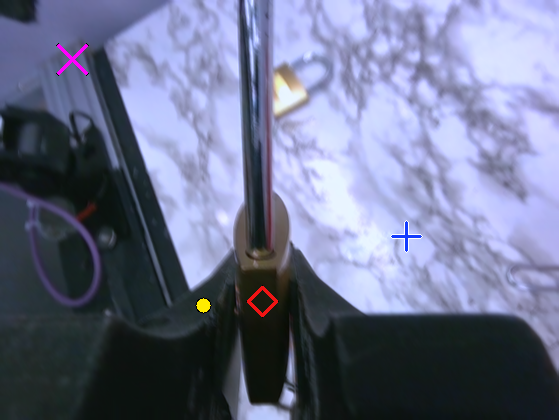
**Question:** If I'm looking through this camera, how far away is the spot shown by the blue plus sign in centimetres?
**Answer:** 37.4 centimeters.

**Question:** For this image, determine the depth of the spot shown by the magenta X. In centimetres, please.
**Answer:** 59.2 centimeters.

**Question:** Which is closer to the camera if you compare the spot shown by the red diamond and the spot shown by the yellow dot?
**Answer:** The spot shown by the yellow dot.

